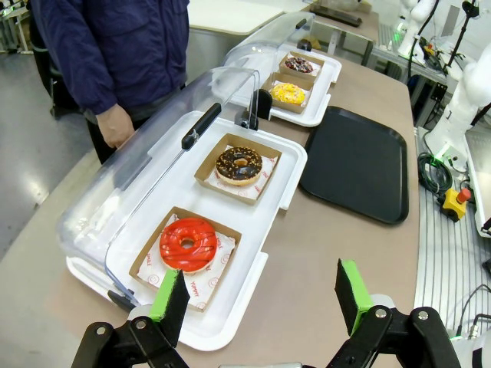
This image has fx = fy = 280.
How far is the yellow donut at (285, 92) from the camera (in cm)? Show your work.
True span ≈ 9.3 cm
Edge pixels: (272, 89), (305, 96)
Span in the image = √((305 - 272)² + (96 - 89)²) = 34 px
Depth = focal length · true span / span in the image = 280 · 9.3 / 34 = 76.6 cm
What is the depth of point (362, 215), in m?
0.535
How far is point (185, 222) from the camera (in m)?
0.441
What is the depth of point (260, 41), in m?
0.654
